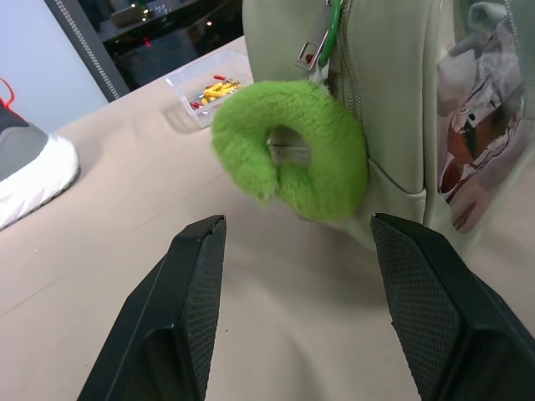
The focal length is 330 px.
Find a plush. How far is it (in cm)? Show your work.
Pixel: (323, 190)
Endpoints: (217, 114), (366, 172)
Size in pixels = √((366 - 217)² + (172 - 114)²) = 160 px
Real size ≈ 6.5 cm
Depth = focal length · real size / size in pixels = 330 · 6.5 / 160 = 13.4 cm
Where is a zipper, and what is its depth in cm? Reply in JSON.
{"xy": [352, 100], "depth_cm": 12.0}
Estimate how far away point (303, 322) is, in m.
0.169
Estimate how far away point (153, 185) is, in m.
0.323
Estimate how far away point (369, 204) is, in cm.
13.9
